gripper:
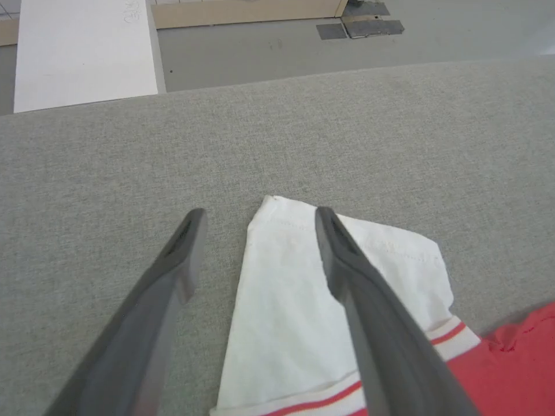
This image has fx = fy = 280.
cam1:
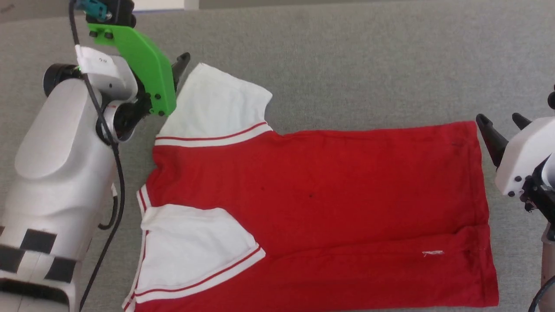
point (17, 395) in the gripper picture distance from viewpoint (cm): 13.0
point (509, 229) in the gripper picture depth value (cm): 22.2
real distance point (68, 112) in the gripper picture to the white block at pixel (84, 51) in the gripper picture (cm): 34.6
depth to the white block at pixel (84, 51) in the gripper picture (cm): 42.0
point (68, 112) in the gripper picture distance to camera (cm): 18.5
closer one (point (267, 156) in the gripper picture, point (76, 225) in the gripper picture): point (76, 225) in the gripper picture
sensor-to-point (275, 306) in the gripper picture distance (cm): 16.7
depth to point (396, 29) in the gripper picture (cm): 78.1
